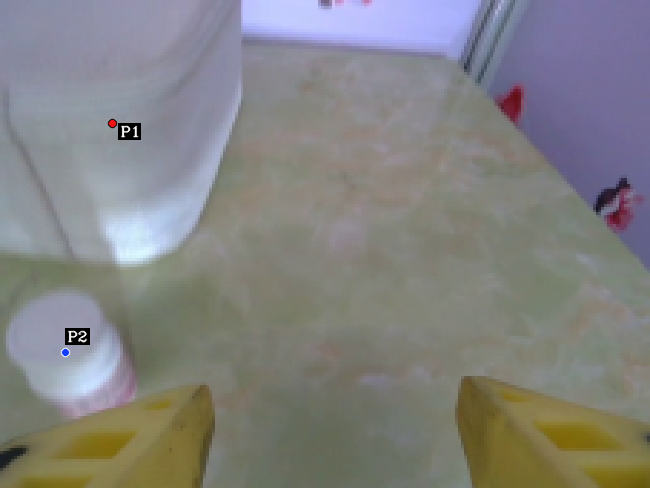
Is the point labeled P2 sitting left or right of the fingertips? left
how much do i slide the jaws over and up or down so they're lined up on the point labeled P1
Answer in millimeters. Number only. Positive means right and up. [-81, 52]
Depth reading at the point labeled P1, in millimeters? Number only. 144
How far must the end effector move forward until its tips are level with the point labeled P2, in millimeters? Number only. 20
